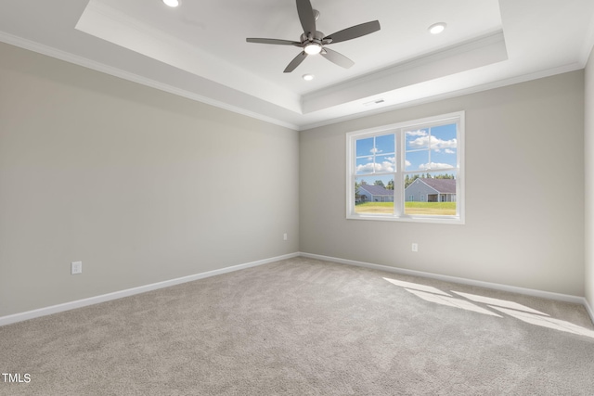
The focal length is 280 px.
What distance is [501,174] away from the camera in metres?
3.44

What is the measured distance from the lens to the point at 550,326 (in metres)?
2.47

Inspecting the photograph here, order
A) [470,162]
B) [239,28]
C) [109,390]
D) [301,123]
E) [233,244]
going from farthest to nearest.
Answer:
[301,123]
[233,244]
[470,162]
[239,28]
[109,390]

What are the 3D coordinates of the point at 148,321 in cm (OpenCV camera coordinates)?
(-139, 115, 258)

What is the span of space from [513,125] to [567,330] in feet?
7.46

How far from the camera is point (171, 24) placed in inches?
109

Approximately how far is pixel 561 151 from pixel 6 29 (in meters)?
5.64

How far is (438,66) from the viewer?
332cm

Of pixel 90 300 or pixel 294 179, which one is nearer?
pixel 90 300

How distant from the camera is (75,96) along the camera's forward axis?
9.50 feet

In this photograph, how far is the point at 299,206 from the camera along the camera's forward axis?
18.4ft

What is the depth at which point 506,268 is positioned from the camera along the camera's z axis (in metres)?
3.44

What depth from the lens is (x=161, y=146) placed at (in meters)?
3.59

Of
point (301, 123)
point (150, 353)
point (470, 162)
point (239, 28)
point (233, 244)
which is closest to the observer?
point (150, 353)

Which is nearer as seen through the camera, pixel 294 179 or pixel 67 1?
pixel 67 1

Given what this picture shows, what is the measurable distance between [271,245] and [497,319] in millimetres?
3395

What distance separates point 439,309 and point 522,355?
2.87 ft

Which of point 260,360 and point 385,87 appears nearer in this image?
point 260,360

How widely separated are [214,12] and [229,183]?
92.6 inches

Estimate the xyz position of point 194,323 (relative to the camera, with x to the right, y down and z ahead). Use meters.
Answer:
(-0.95, 1.16, 2.54)

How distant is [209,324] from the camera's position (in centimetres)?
253

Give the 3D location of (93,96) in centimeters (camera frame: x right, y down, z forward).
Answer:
(-222, -110, 301)

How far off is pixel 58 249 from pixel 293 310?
2.46 metres
